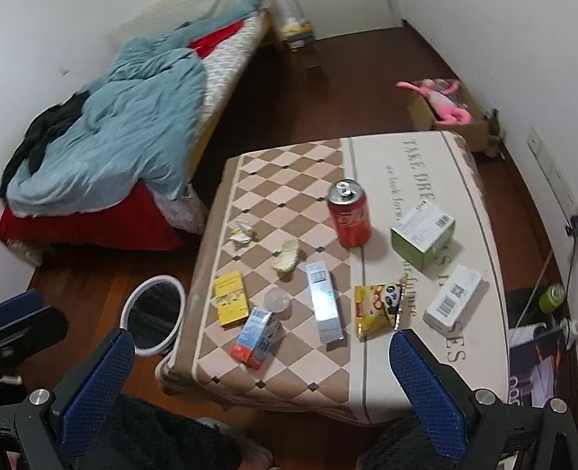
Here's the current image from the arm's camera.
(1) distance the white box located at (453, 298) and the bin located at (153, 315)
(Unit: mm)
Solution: approx 881 millimeters
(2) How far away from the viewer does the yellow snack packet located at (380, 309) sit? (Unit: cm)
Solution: About 40.5 centimeters from the camera.
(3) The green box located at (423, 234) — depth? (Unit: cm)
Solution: Its depth is about 43.7 centimeters.
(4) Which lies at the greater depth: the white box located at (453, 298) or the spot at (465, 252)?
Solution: It would be the spot at (465, 252).
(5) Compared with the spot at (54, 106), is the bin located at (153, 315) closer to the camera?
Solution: Yes
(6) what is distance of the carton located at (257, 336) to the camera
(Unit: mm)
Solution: Depth: 434 millimeters.
